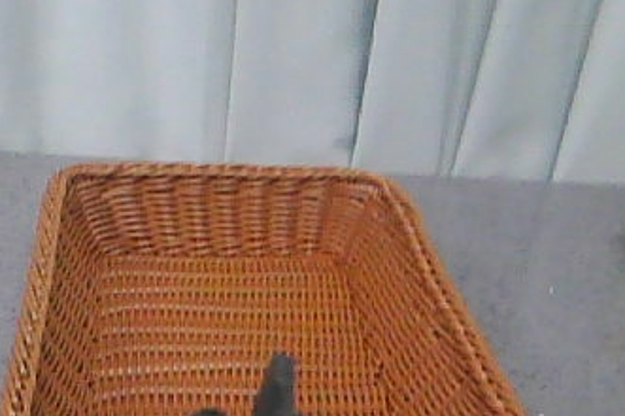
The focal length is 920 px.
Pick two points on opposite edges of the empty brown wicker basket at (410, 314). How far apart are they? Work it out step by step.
Real size ≈ 24.5 cm
Edge pixels: (9, 364), (488, 346)
Apparent size = √((488 - 9)² + (364 - 346)²) = 479 px
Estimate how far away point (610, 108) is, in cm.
82.6
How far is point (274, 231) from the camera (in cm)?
66.0
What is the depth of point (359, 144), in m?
0.821
